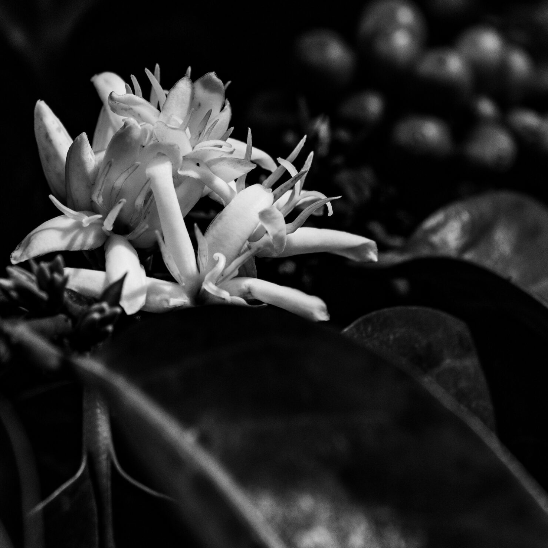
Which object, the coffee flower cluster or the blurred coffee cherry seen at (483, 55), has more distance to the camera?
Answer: blurred coffee cherry
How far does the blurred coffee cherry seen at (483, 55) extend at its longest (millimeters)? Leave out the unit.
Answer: 13
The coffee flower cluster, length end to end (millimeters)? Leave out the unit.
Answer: 42
